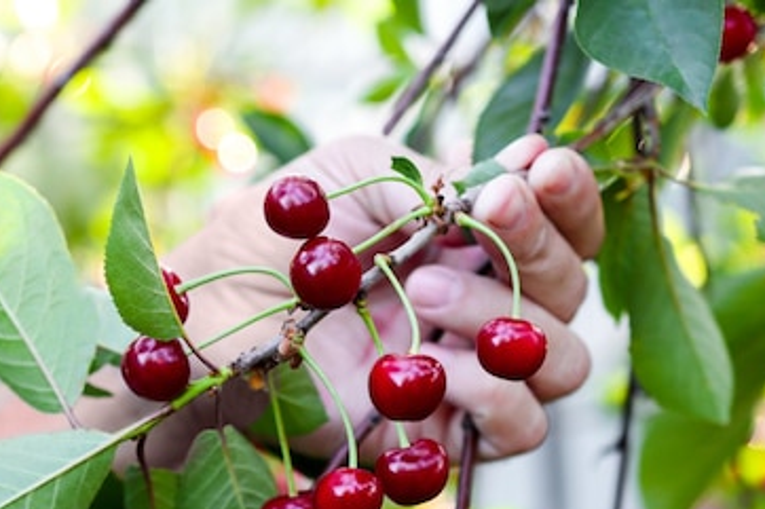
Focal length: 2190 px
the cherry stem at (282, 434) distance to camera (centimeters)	58.7
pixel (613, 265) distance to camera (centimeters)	67.8
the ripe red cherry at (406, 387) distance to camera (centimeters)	55.1
